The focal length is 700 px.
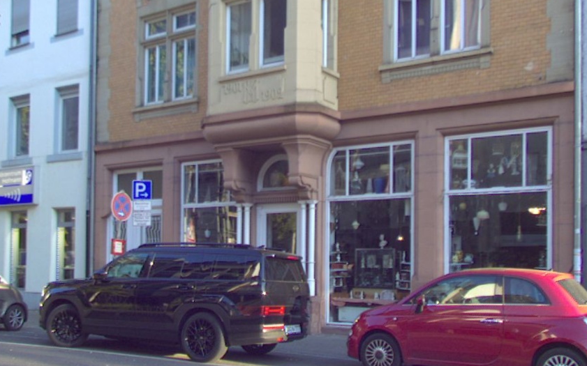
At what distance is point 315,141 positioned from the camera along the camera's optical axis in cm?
1440

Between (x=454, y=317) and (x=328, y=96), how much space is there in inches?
257

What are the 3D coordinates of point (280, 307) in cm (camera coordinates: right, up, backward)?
(-20, -175, -1002)

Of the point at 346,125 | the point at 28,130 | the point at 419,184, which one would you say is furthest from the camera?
the point at 28,130

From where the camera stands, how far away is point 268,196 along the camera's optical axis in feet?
50.5

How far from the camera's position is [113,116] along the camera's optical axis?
1833cm

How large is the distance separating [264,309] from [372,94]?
6.32 m

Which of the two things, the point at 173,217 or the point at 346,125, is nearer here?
the point at 346,125

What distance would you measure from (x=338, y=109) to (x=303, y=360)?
19.0 ft

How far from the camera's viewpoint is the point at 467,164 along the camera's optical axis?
45.4 feet

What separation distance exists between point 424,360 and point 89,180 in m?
12.0

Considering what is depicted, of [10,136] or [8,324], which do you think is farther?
[10,136]

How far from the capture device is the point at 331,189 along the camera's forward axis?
15086 mm

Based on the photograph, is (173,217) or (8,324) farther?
(173,217)

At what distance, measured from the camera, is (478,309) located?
29.4ft

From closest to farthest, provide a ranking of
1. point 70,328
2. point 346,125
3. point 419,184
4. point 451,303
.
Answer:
point 451,303 → point 70,328 → point 419,184 → point 346,125

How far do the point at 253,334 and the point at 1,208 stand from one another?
13.7 metres

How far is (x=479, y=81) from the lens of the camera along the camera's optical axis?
13491 mm

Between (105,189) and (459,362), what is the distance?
1192 centimetres

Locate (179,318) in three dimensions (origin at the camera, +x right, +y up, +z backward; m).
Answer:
(-1.72, -1.97, -10.18)

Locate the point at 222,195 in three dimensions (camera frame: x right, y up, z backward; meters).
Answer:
(-1.96, -0.33, -18.83)

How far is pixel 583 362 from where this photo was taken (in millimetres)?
8220

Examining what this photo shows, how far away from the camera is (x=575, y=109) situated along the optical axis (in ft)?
41.5
